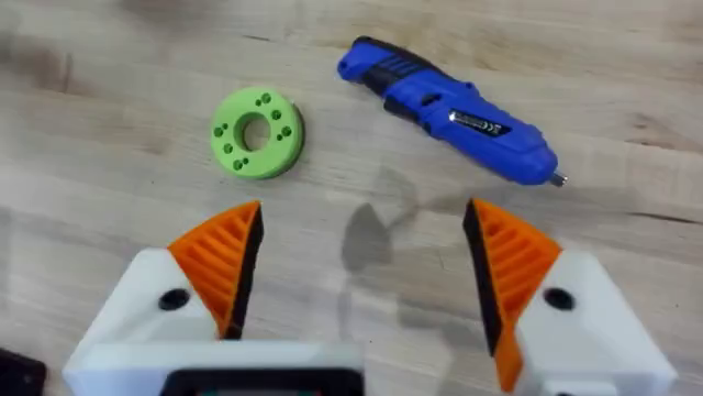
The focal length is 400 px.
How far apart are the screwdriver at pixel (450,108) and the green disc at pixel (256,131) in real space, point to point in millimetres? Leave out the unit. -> 191
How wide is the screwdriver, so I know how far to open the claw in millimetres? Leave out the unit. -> 55
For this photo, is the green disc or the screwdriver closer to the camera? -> screwdriver
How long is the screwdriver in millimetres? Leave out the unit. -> 203
